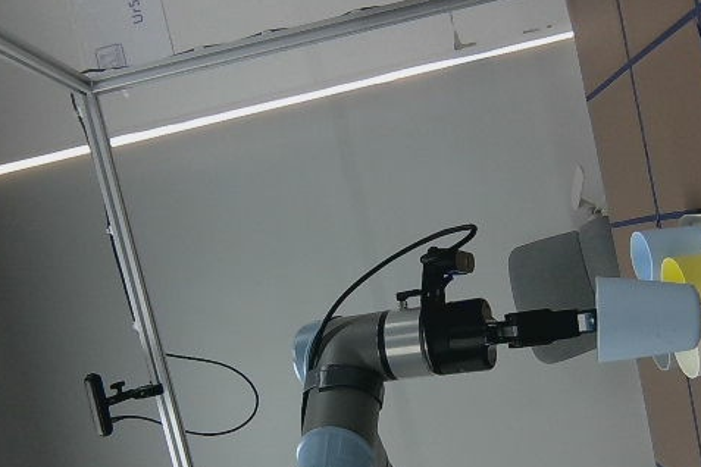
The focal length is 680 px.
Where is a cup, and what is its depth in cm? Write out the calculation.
Position in the image: (648, 317)
Edges: (597, 319), (700, 319)
Span in pixels = 700 - 597 = 103 px
Actual span: about 9.6 cm
Distance = focal length * actual span / span in pixels = 680 * 9.6 / 103 = 63.4 cm
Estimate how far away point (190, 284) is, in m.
2.572
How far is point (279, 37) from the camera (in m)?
1.314
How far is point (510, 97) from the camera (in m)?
2.447
